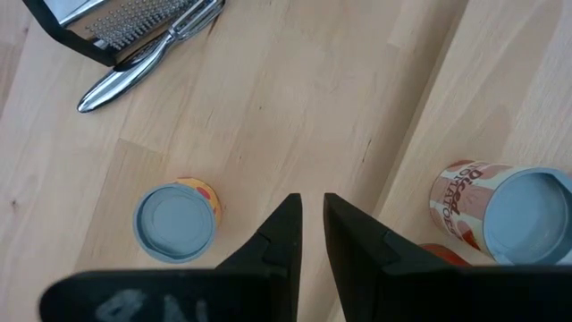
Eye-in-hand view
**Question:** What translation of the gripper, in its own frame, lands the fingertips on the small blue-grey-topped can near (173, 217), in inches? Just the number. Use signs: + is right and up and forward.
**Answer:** -3.9, -2.7, 4.2

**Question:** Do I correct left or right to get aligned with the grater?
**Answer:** left

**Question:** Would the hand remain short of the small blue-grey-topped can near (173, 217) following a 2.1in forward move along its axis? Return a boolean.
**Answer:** true

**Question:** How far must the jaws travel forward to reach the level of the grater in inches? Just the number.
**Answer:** 5.2

